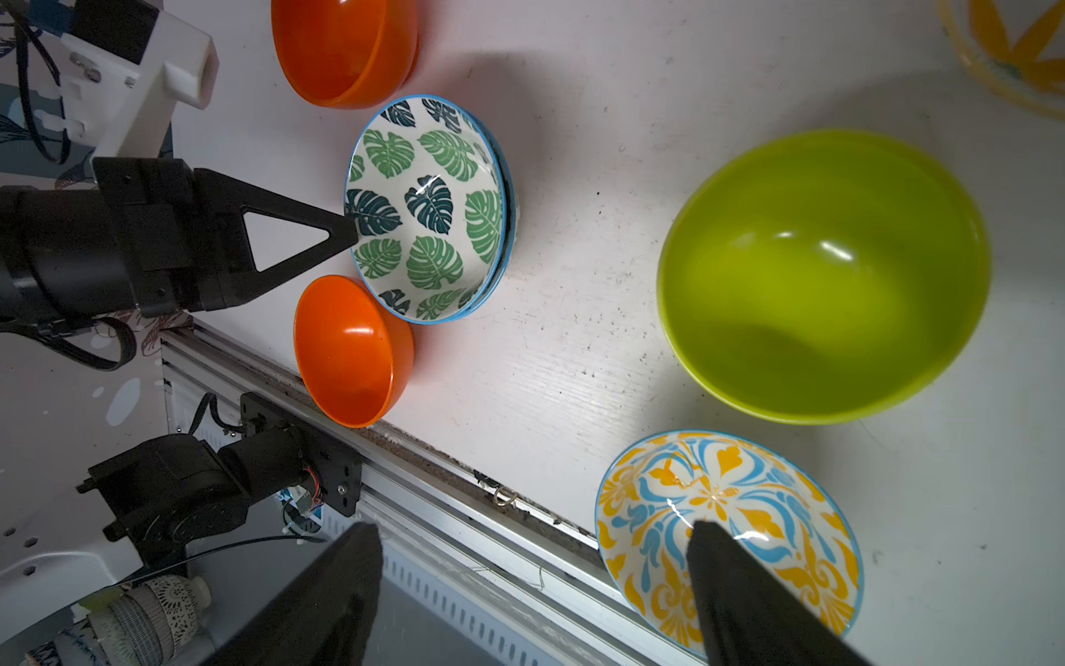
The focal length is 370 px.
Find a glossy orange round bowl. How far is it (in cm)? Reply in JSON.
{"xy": [345, 45], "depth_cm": 27.5}
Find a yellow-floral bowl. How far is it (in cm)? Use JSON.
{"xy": [685, 477], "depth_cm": 23.4}
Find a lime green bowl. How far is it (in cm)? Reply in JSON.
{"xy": [826, 265], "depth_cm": 18.3}
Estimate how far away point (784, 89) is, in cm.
18.9
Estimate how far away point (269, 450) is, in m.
0.371
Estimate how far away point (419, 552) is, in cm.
35.8
